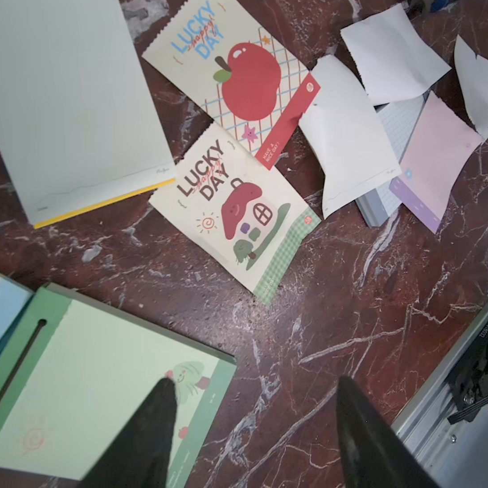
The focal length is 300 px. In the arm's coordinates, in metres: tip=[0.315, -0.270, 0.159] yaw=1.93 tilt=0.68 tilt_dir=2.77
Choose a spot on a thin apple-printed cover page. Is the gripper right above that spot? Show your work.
Thin apple-printed cover page: pixel (220, 58)
Spot straight below the gripper: (163, 295)
Offset right in the image ≈ 0.042 m
Offset up in the image ≈ 0.170 m
Image right, in the arm's axes = (cos(yaw), sin(yaw)) = (cos(1.93), sin(1.93)) = (-0.352, 0.936)
Image up, in the arm's axes = (-sin(yaw), cos(yaw)) = (-0.936, -0.352)
Move = offset right * image right + offset up * image up = 0.042 * (-0.352, 0.936) + 0.170 * (-0.936, -0.352) = (-0.174, -0.021) m
New position = tip + move = (0.315, -0.270) + (-0.174, -0.021) = (0.141, -0.291) m
Length of the move = sqrt((-0.174)^2 + (-0.021)^2) = 0.175 m
Lined up (within 0.02 m)? 0.175 >= 0.02, so no
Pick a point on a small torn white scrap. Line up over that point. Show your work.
Small torn white scrap: pixel (399, 65)
Spot straight below the gripper: (163, 295)
Offset right in the image ≈ 0.224 m
Offset up in the image ≈ 0.197 m
Image right, in the arm's axes = (cos(yaw), sin(yaw)) = (cos(1.93), sin(1.93)) = (-0.352, 0.936)
Image up, in the arm's axes = (-sin(yaw), cos(yaw)) = (-0.936, -0.352)
Move = offset right * image right + offset up * image up = 0.224 * (-0.352, 0.936) + 0.197 * (-0.936, -0.352) = (-0.263, 0.140) m
New position = tip + move = (0.315, -0.270) + (-0.263, 0.140) = (0.052, -0.130) m
Length of the move = sqrt((-0.263)^2 + 0.140^2) = 0.298 m
Lined up before moving (within 0.02 m)? 0.298 >= 0.02, so no
